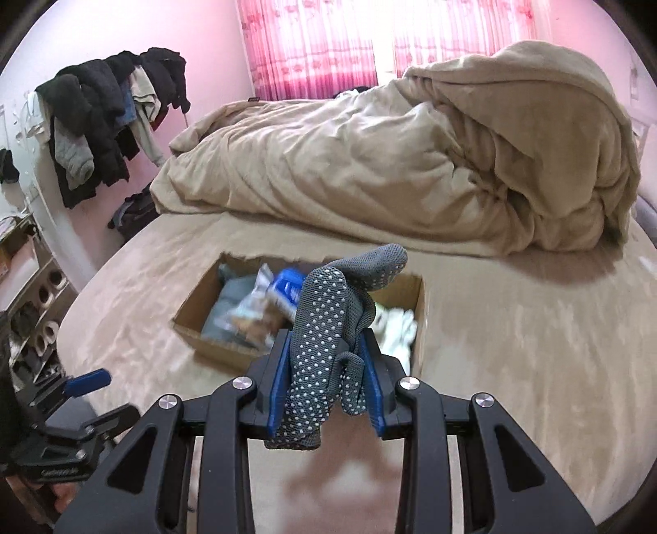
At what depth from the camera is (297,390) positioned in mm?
91

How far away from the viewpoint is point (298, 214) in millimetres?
456

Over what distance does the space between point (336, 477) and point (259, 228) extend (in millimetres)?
446

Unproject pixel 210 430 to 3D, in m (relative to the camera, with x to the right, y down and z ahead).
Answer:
(-0.030, 0.043, 0.053)

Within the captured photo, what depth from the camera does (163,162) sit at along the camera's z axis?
1294 mm

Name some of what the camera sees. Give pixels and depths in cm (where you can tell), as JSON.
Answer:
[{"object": "crumpled tan duvet", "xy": [411, 164], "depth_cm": 33.0}, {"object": "rack", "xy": [107, 115]}]

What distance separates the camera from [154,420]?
2.04 inches

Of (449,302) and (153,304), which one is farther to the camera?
(153,304)

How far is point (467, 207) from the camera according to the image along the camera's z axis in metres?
0.345

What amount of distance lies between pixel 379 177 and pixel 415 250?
13.1 cm

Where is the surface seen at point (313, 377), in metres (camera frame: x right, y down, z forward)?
(-0.004, 0.042, 0.093)

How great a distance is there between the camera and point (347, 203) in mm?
400

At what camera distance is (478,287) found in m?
0.314

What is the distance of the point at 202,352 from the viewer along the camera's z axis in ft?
0.859

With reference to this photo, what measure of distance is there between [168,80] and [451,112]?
5.732ft

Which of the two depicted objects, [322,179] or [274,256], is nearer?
[274,256]

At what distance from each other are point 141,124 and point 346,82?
6.393 feet

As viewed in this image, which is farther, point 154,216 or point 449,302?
point 154,216
